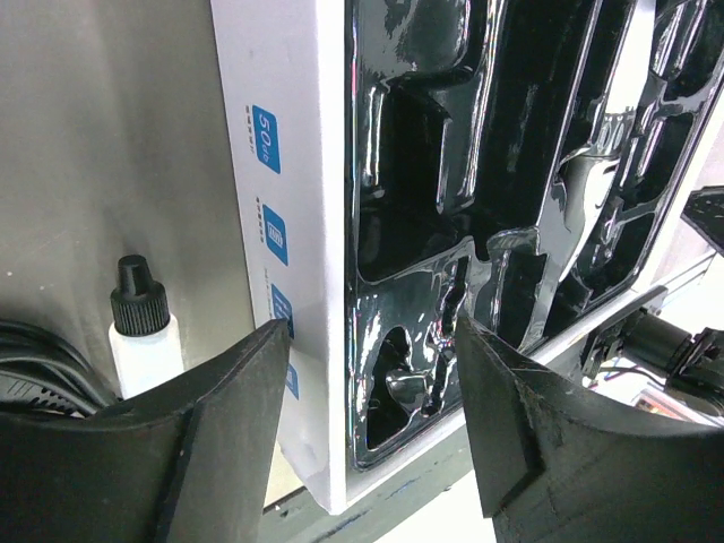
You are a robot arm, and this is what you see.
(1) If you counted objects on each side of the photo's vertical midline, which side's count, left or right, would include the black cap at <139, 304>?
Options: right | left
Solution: left
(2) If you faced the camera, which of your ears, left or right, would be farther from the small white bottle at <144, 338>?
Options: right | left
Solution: left
